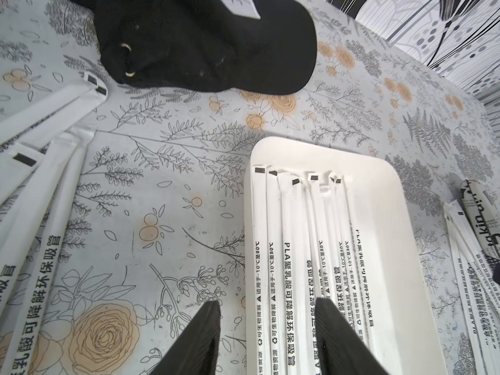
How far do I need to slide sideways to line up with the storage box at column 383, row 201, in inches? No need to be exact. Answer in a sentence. Lining my fingers up with the storage box at column 383, row 201 takes a sideways move of 6in right.
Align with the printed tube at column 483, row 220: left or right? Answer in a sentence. Compared with the jaws, the printed tube at column 483, row 220 is off to the right.
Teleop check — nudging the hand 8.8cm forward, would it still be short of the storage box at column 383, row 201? Yes
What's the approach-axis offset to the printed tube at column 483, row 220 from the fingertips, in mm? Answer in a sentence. In the pointing direction, the distance still to close between the jaws and the printed tube at column 483, row 220 is 214mm.
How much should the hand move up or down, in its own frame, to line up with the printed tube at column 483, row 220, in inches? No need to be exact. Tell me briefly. Move the gripper 4in down.
